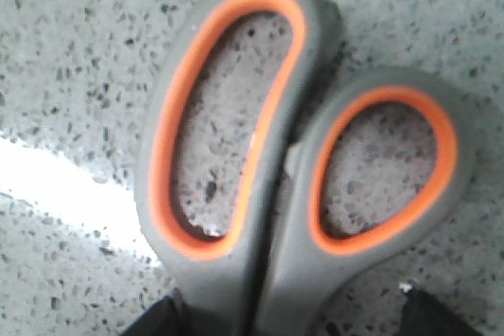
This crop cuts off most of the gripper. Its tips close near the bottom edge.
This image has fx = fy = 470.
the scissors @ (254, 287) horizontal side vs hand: left
